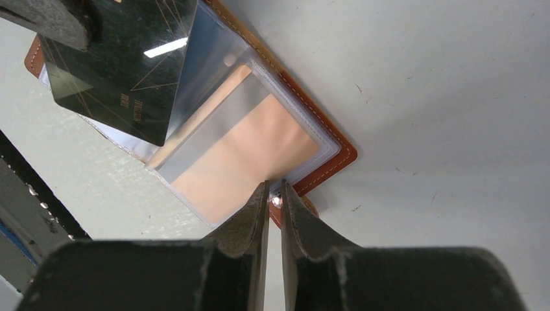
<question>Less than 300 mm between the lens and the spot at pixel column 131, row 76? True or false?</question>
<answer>True.</answer>
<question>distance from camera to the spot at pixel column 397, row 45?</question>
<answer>It's about 118 mm away.</answer>
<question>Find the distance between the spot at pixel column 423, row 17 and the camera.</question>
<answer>It's 112 mm away.</answer>
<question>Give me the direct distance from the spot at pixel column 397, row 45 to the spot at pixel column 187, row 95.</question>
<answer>Straight line: 99 mm.</answer>
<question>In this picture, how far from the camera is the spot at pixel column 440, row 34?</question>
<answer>113 mm.</answer>
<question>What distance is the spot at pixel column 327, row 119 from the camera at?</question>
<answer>I'd estimate 137 mm.</answer>
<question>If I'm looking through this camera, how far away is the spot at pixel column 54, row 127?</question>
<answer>About 176 mm.</answer>
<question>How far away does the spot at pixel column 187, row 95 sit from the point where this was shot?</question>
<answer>Close to 137 mm.</answer>
